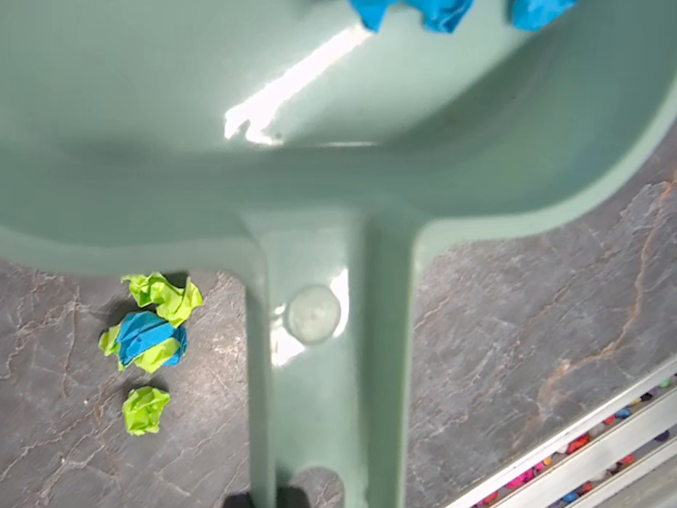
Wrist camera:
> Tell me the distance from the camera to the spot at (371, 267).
8.8 centimeters
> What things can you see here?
A pale green dustpan, crumpled green and blue pieces that look like paper, a grey marble-look surface, and light rails with small colourful items between them.
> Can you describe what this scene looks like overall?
A large pale green dustpan with a handle fills much of the view, above a grey, veined, marble-look surface. Some blue crumpled pieces sit in the pan, while green and blue crumpled pieces lie on the surface to the left of the handle. At the lower right, small colourful items show between light-coloured rails.
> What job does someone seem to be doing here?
Collecting crumpled scraps with a dustpan.
